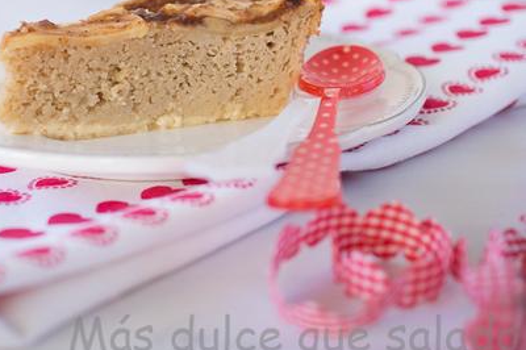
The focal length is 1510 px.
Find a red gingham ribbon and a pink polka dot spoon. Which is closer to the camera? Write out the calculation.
Red gingham ribbon: pixel (367, 262), depth: about 41.3 cm
Pink polka dot spoon: pixel (321, 138), depth: about 47.1 cm
Depths: 41.3 < 47.1
Closer to the camera: red gingham ribbon
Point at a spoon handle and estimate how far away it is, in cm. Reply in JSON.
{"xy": [313, 165], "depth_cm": 44.8}
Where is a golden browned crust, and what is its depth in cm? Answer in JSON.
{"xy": [182, 7], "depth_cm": 53.9}
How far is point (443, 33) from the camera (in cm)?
64.5
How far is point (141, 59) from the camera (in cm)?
52.4
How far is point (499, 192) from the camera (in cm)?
48.5
